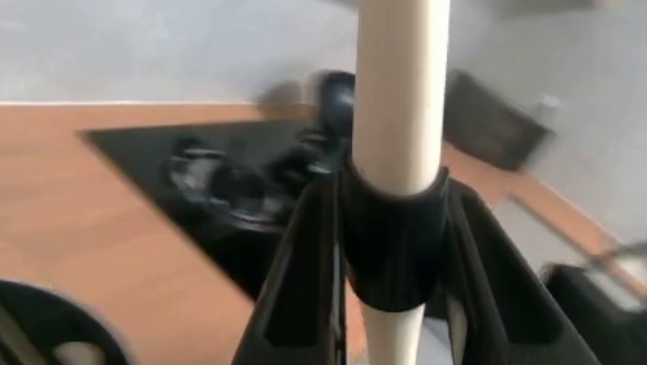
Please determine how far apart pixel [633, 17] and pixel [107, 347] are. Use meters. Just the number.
1.437
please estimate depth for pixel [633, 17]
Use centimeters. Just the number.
126.4
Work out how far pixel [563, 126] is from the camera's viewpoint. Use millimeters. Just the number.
1398
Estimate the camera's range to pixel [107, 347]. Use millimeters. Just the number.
274
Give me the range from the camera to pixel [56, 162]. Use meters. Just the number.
0.624
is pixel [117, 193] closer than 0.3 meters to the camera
No
